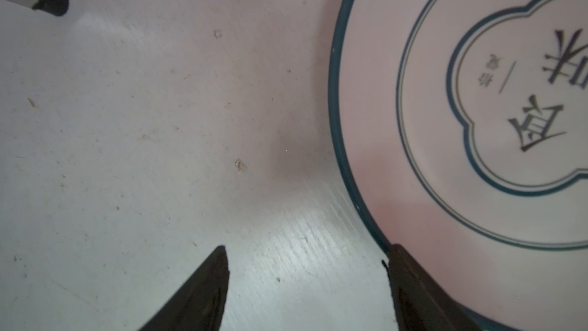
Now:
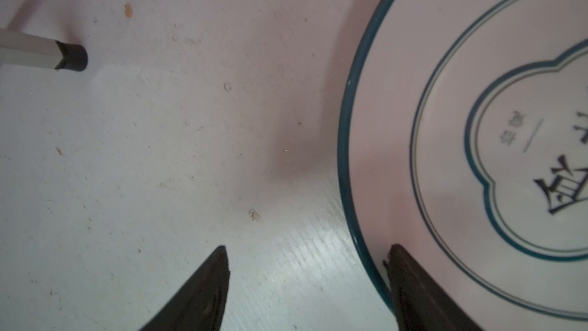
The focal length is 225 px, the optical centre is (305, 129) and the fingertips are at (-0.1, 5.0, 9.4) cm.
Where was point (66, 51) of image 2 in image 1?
out of view
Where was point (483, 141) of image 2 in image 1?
[463, 84]
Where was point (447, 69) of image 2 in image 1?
[429, 16]
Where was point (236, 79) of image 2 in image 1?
[227, 26]
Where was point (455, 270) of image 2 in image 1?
[443, 215]
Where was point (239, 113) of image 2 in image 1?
[229, 61]
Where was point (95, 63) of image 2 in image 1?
[77, 8]
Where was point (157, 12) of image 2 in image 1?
out of view
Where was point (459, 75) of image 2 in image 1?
[441, 21]
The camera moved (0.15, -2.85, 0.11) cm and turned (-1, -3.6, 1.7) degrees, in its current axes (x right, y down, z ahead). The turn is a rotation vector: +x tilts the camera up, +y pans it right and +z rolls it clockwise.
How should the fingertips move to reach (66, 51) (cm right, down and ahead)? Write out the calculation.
Same point in image 1: out of view, so can't triangulate
Estimated depth ≈ 13.6 cm
Right of the camera ≈ -14.4 cm
Down from the camera ≈ -4.4 cm
Offset = (right, down, depth) − fingertips = (-14.4, -4.4, 13.6) − (-0.1, 5.0, 9.4) = (-14.3, -9.4, 4.2) cm
Between the fingers? no
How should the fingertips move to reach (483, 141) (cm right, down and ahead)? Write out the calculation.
Same point in image 1: (463, 84)
Lens distortion: small
With the camera's turn undone = (463, 84) rotated by (1, 3.6, -1.7) degrees = (484, 72)
Shift in y = 72 − 141 = -69 px
Pixels from centre = 72 − 129 = -57 px
Depth = (focal length × move down − pixels from centre × move ahead) / shift = (225 × (-2.85) − (-57) × 0.11) / (-69) = (-641.25 − (-6.27)) / (-69) = -634.98 / (-69) = 9.2 cm
Right of the camera = (x − centre x) × depth / focal length = (483 − 305) × 9.2 / 225 = 7.3 cm
Down from the camera = (y − centre y) × depth / focal length = (141 − 129) × 9.2 / 225 = 0.5 cm
Offset = (right, down, depth) − fingertips = (7.3, 0.5, 9.2) − (-0.1, 5.0, 9.4) = (7.4, -4.5, -0.2) cm
Between the fingers? no
